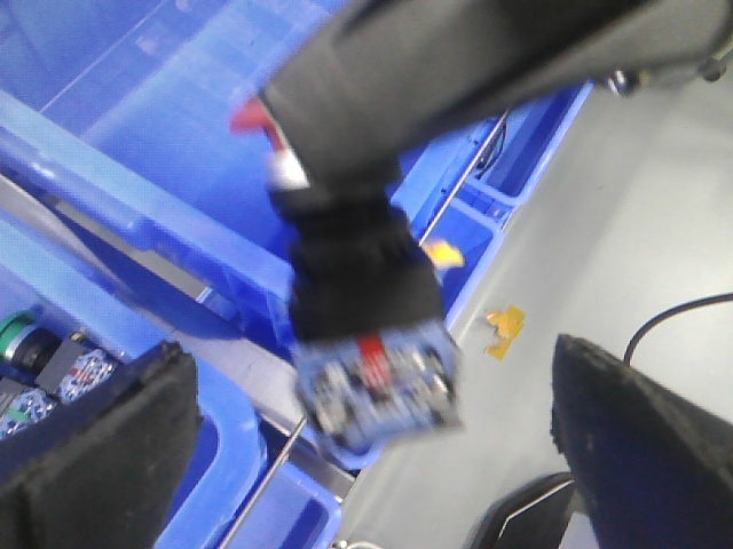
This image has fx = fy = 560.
What is the depth separation between the surface at (182, 527) and the surface at (406, 205), the farther of the two? Roughly is fine.
=> 7 centimetres
Measure how far the surface at (406, 205) and the surface at (121, 452) are from each other. Roughly is fine.
=> 21 centimetres
i need the depth for the surface at (104, 63)
Roughly is fine.
=> 47 centimetres
